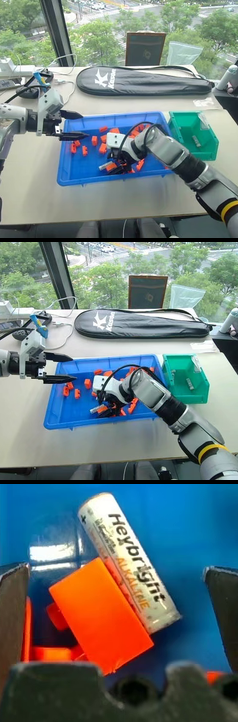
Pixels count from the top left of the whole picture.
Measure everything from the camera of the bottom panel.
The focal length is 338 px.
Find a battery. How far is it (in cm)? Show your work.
Pixel: (130, 573)
Edge pixels: (91, 498), (163, 627)
Span in pixels = sqrt((163 - 91)^2 + (627 - 498)^2) = 148 px
True span: about 5.3 cm
Distance = focal length * true span / span in pixels = 338 * 5.3 / 148 = 12.1 cm
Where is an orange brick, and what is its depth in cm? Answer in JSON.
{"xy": [100, 614], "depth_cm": 10.8}
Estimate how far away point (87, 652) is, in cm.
10.5
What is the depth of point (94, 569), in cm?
11.1
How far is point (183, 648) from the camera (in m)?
0.115
